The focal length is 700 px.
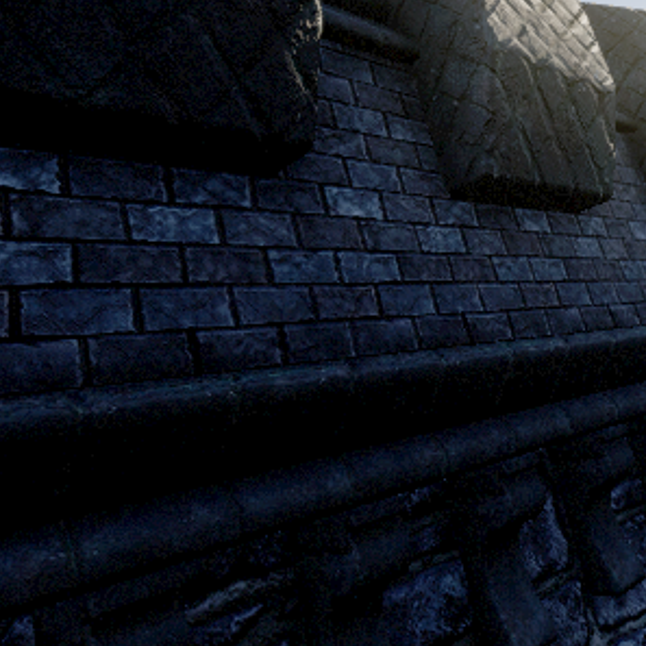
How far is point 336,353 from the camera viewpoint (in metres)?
2.74

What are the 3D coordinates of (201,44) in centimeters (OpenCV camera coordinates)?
(-40, -93, 219)

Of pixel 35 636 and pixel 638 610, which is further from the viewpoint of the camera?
pixel 638 610

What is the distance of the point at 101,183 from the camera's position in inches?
88.6

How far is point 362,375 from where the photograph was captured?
2716mm

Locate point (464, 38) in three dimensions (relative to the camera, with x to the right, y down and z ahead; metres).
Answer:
(0.74, -1.48, 3.39)

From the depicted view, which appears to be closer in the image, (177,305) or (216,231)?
(177,305)

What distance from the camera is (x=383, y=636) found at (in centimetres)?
302

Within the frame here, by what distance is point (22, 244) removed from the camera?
80.3 inches

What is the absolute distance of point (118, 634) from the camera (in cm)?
212

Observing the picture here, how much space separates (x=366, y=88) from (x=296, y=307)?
4.41ft

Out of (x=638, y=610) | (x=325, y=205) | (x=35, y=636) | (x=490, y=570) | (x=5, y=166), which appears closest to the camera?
(x=5, y=166)

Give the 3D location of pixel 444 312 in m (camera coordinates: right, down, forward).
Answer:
(0.57, -0.07, 3.26)

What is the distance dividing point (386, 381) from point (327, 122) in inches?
46.8

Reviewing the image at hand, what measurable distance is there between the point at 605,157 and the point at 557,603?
2.52 meters

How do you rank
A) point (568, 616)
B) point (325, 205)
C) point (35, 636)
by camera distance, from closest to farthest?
1. point (35, 636)
2. point (325, 205)
3. point (568, 616)

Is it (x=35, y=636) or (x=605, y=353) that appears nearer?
(x=35, y=636)

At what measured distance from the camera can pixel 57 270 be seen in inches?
82.2

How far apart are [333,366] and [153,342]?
0.71 m

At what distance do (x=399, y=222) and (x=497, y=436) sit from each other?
3.57 feet

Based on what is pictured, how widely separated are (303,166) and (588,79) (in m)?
2.11

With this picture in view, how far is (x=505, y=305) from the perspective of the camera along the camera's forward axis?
11.8 ft

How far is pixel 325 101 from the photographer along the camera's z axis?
3112 mm
